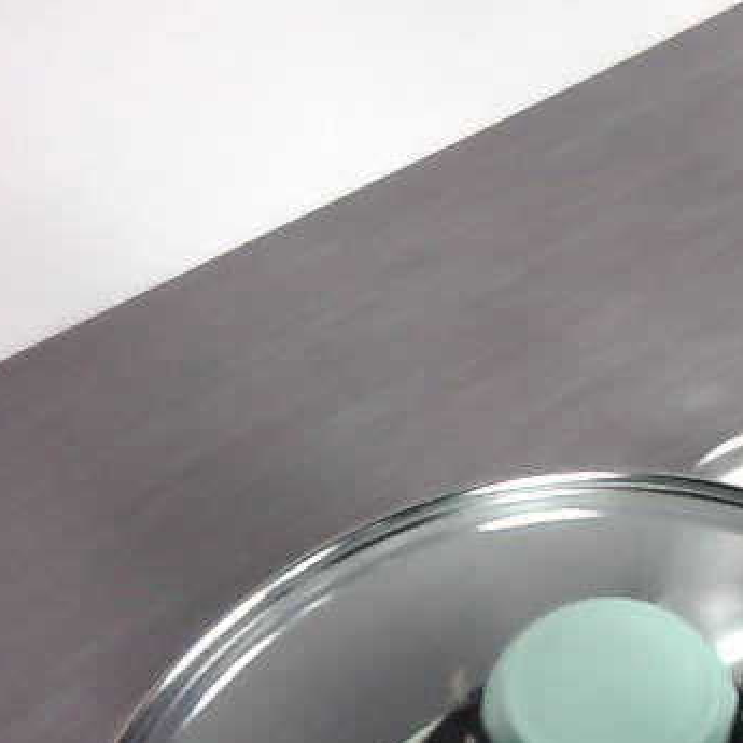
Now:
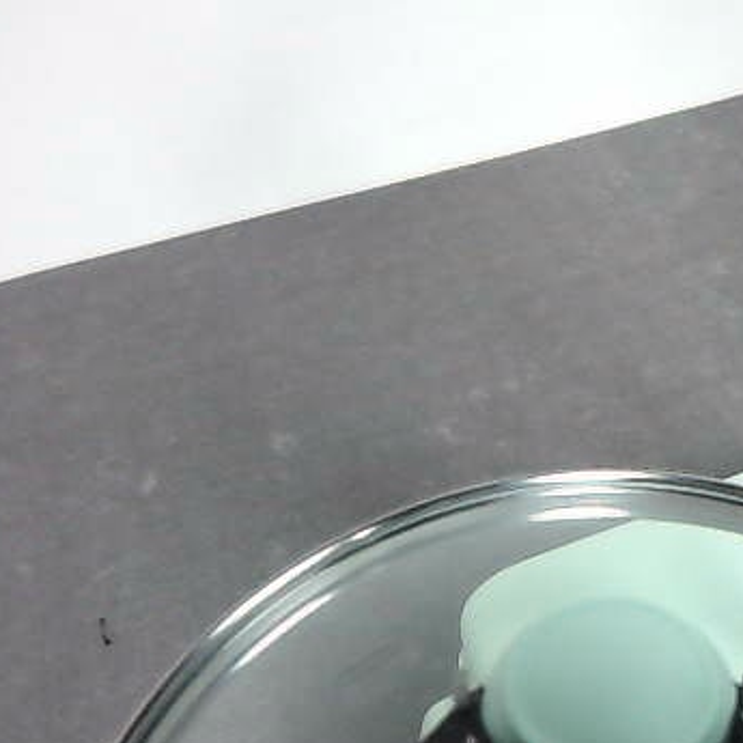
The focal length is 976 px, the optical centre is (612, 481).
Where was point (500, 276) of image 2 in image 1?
[110, 474]
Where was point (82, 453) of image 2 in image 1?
out of view
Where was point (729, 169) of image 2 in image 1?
[370, 276]
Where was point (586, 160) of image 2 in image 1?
[203, 295]
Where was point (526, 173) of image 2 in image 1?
[130, 326]
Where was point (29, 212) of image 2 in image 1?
out of view
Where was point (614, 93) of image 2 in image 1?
[218, 212]
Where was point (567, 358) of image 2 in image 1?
[204, 567]
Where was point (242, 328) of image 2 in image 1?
out of view
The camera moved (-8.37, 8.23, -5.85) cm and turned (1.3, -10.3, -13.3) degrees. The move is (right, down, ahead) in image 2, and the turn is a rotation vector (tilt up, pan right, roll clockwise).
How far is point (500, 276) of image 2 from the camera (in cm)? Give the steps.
In image 1: (110, 474)
Lens distortion: small
Without the rotation = (110, 474) rotated by (-1.3, 10.3, 13.3) degrees = (325, 408)
Parallax in x = 325 - 500 = -175 px
Pixels from centre = 325 - 612 = -287 px
Depth = (focal length * move right - pixels from centre * move ahead) / parallax = (976 * (-8.37) - (-287) * (-5.85)) / (-175) = (-8169.12 - 1678.95) / (-175) = -9848.07 / (-175) = 56.3 cm
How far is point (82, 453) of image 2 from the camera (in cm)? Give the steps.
In image 1: out of view, so can't triangulate
Depth: about 48.6 cm
